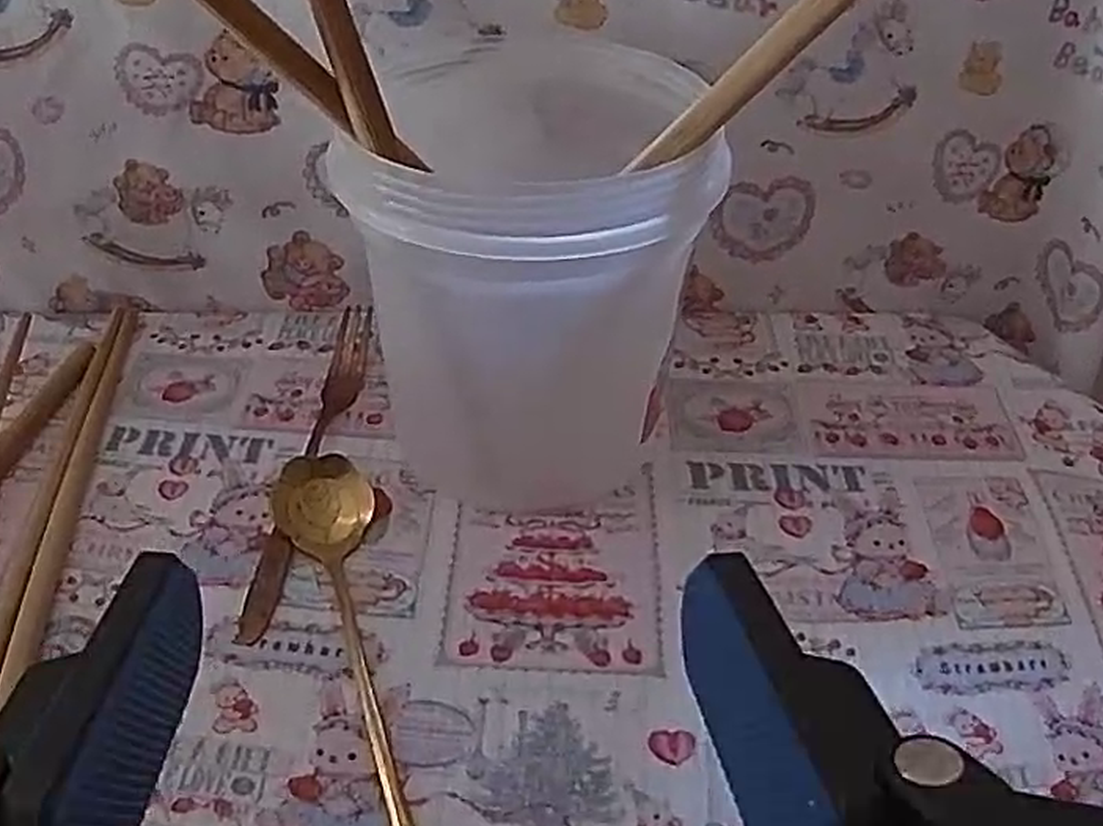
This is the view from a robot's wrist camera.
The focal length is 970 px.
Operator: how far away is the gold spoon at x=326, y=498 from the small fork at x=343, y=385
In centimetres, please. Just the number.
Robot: 5.8
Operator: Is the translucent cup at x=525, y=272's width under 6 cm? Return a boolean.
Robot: False
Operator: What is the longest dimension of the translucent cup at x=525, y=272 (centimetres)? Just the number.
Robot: 13.2
